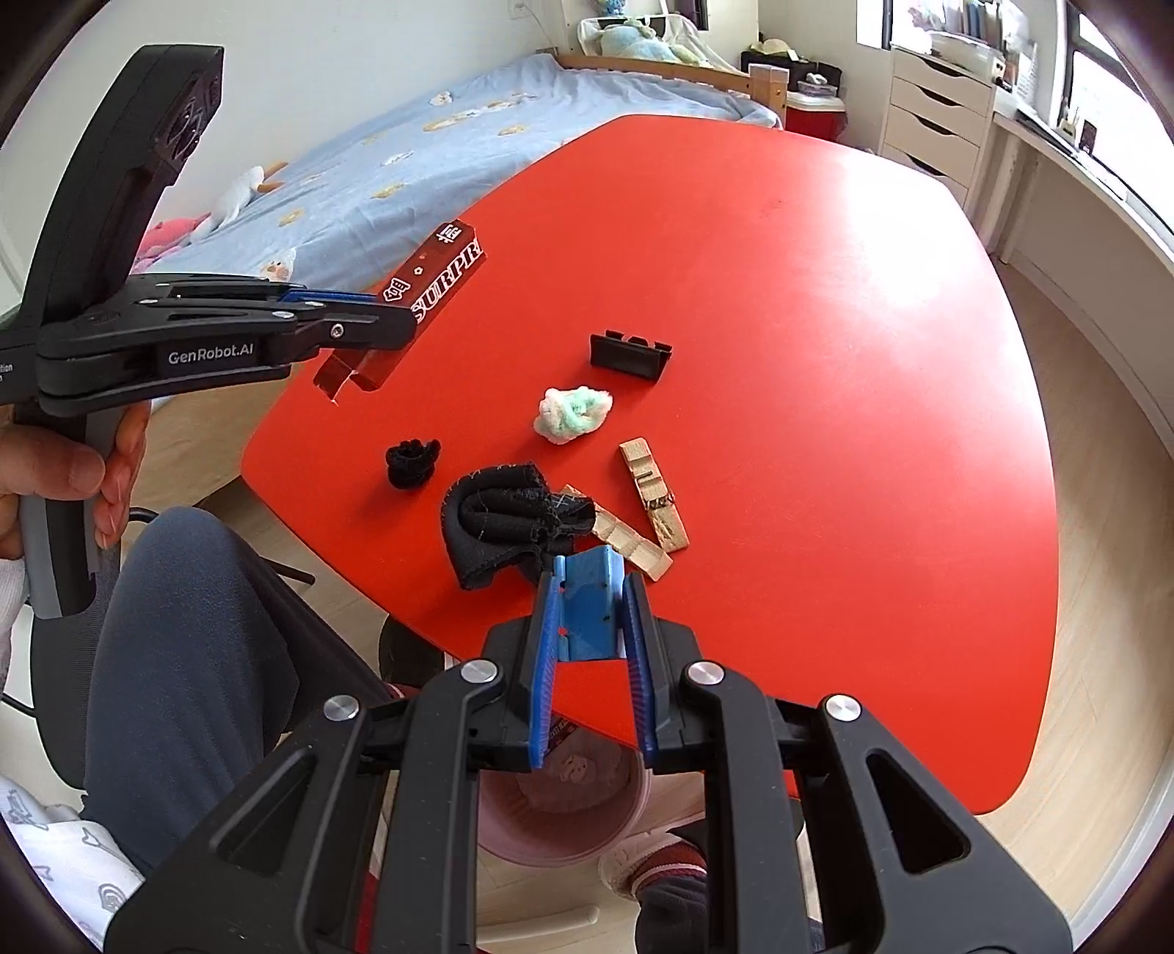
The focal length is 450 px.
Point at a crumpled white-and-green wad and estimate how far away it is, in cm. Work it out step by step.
Position in the image: (574, 414)
Opposite edges: (539, 404), (602, 425)
Span in pixels = √((602 − 539)² + (425 − 404)²) = 66 px
True span ≈ 3.3 cm
Depth = focal length × true span / span in pixels = 450 × 3.3 / 66 = 22.5 cm
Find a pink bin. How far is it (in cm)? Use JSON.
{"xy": [565, 807], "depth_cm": 47.2}
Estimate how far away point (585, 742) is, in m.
0.528
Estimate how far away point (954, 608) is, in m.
0.150
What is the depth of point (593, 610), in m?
0.115
